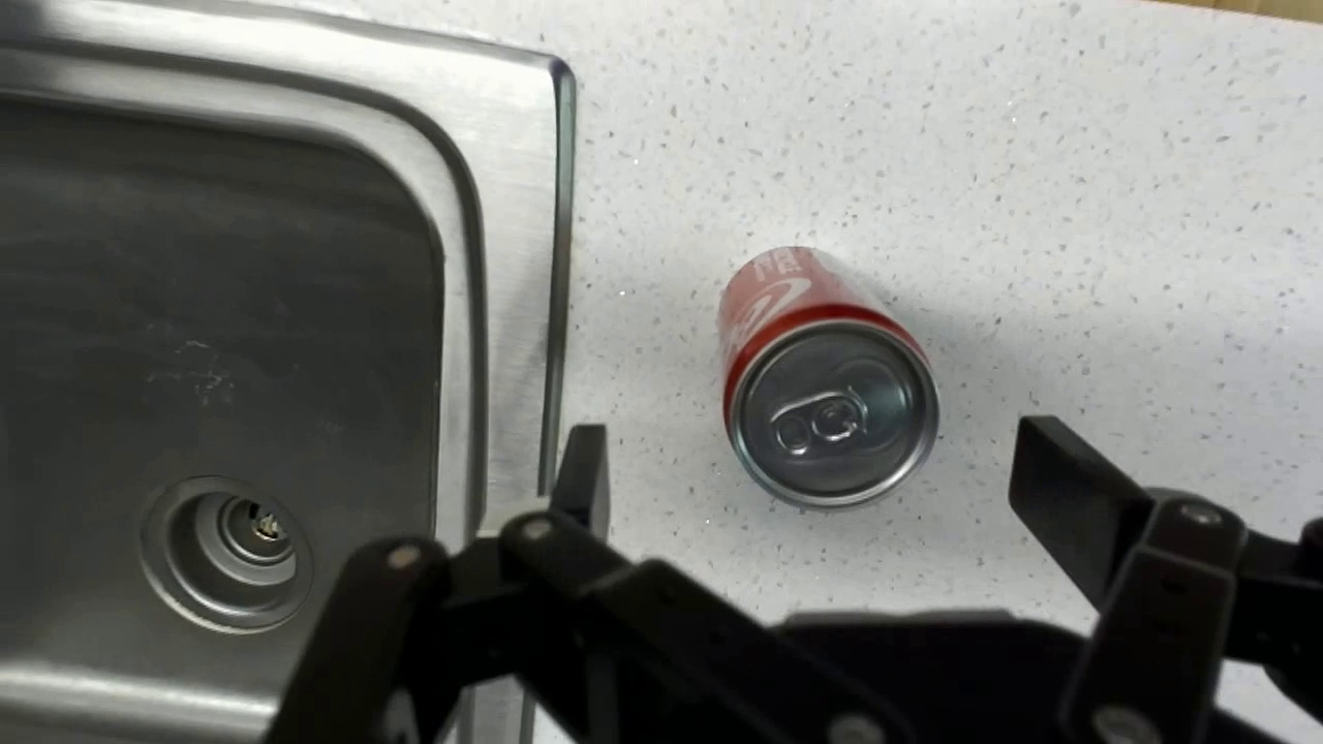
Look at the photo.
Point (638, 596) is 0.208 meters above the work surface.
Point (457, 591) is 0.196 meters above the work surface.
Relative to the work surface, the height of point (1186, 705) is 0.227 meters.
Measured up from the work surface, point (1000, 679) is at 0.216 meters.
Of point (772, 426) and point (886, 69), point (772, 426) is higher.
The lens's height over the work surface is 0.286 meters.
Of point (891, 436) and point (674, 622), point (674, 622) is higher.
